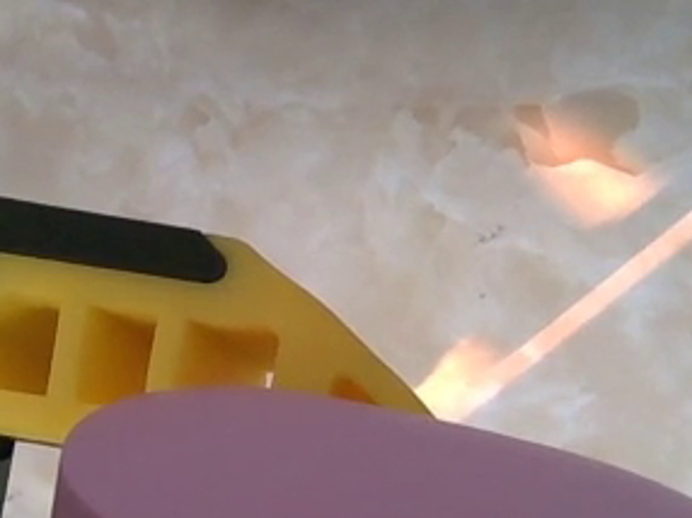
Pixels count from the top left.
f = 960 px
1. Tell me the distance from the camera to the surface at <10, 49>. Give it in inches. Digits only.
16.8
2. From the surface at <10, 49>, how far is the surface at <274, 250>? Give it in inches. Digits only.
6.6
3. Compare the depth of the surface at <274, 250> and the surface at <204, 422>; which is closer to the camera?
surface at <204, 422>
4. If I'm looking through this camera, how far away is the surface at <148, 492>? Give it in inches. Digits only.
2.8
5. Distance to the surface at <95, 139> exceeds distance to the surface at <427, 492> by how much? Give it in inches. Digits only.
13.0
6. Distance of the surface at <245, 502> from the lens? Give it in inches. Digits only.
2.8
